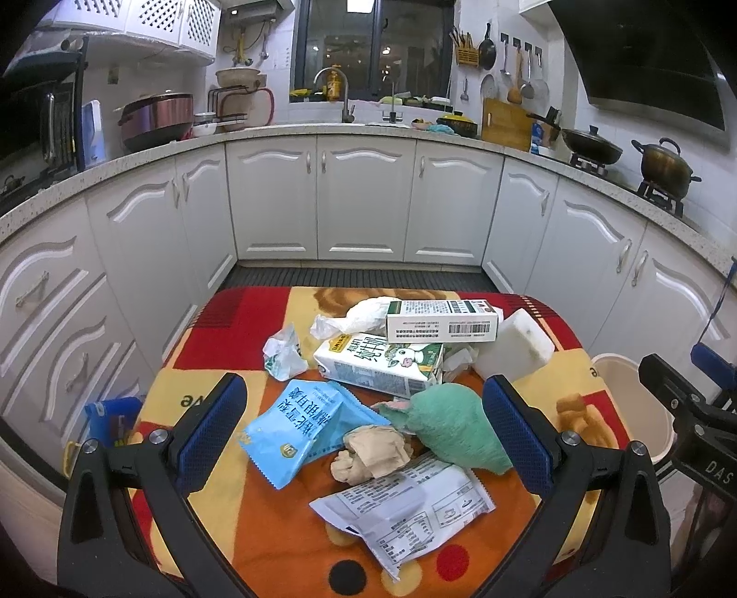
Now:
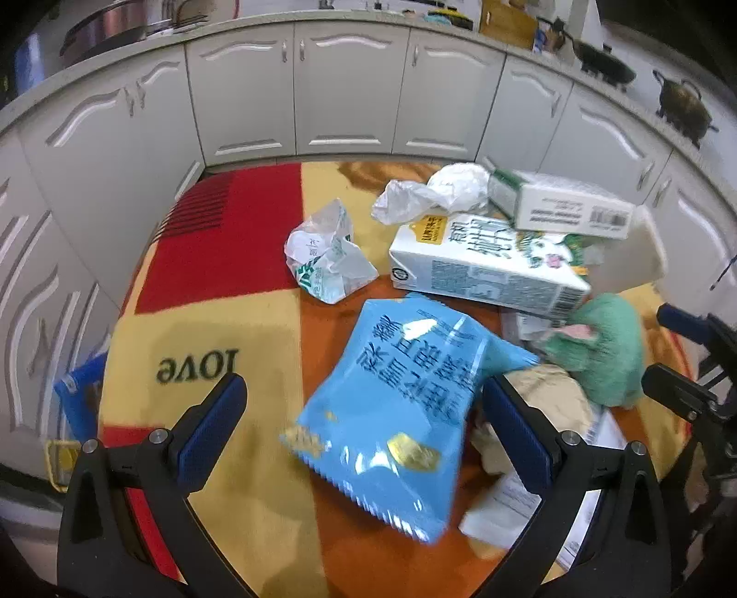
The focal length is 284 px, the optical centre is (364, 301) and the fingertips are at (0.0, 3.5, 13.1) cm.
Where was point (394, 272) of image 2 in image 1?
[318, 367]
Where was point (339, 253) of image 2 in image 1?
[289, 354]
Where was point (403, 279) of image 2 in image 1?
[324, 372]
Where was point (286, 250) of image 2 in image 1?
[263, 348]
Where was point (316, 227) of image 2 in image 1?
[282, 337]
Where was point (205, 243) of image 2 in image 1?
[220, 336]
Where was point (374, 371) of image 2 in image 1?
[284, 412]
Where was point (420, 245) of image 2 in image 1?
[329, 353]
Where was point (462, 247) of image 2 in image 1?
[351, 354]
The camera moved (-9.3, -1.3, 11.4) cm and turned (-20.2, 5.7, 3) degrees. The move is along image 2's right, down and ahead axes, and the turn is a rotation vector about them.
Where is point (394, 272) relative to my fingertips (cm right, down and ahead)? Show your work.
Match in image 1: (318, 367)
Lens distortion: small
Without the rotation = (318, 367) rotated by (20.2, -5.7, -3) degrees = (290, 269)
Shift in x = 290 - 394 = -104 px
Pixels from centre = 290 - 364 = -74 px
Depth = (focal length * move right - pixels from centre * move ahead) / shift = (284 * (-9.3) - (-74) * 11.4) / (-104) = (-2641.2 - (-843.6)) / (-104) = -1797.6 / (-104) = 17.3 cm
Right of the camera = (x - centre x) * depth / focal length = (394 - 364) * 17.3 / 284 = 1.8 cm
Down from the camera = (y - centre y) * depth / focal length = (272 - 301) * 17.3 / 284 = -1.8 cm
Offset = (right, down, depth) - fingertips = (1.8, -1.8, 17.3) - (0.0, 3.5, 13.1) = (1.8, -5.3, 4.2) cm
Between the fingers? no
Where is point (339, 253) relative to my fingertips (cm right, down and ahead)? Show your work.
Match in image 1: (289, 354)
Lens distortion: small
Without the rotation = (289, 354) rotated by (20.2, -5.7, -3) degrees = (258, 258)
Shift in x = 258 - 339 = -81 px
Pixels from centre = 258 - 364 = -106 px
Depth = (focal length * move right - pixels from centre * move ahead) / shift = (284 * (-9.3) - (-106) * 11.4) / (-81) = (-2641.2 - (-1208.4)) / (-81) = -1432.8 / (-81) = 17.7 cm
Right of the camera = (x - centre x) * depth / focal length = (339 - 364) * 17.7 / 284 = -1.6 cm
Down from the camera = (y - centre y) * depth / focal length = (253 - 301) * 17.7 / 284 = -3.0 cm
Offset = (right, down, depth) - fingertips = (-1.6, -3.0, 17.7) - (0.0, 3.5, 13.1) = (-1.6, -6.5, 4.6) cm
Between the fingers? no
